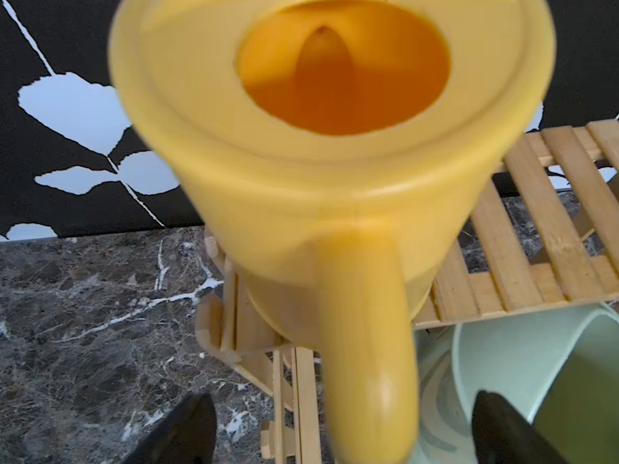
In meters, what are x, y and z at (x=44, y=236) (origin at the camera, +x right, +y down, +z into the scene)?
(-0.379, 0.003, 0.545)

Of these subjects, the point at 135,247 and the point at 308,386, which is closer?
the point at 308,386

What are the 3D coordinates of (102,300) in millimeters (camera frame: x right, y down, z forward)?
(-265, 82, 488)

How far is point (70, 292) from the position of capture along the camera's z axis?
49.7 cm

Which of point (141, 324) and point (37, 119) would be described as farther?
point (141, 324)

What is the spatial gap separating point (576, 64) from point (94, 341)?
0.624 metres

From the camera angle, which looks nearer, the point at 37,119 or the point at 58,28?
the point at 58,28

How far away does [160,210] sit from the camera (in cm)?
50.9

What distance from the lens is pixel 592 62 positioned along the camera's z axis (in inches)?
13.02

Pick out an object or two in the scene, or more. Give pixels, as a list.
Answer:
- green can (582, 394)

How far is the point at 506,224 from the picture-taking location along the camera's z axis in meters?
0.173

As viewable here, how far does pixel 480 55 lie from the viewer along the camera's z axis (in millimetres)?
61

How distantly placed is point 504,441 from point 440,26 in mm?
86

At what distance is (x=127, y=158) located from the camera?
42.2 centimetres

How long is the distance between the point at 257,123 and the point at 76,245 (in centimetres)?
56.7

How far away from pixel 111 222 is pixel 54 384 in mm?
197

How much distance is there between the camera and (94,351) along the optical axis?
1.504 feet

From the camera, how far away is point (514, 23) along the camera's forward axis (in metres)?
0.063
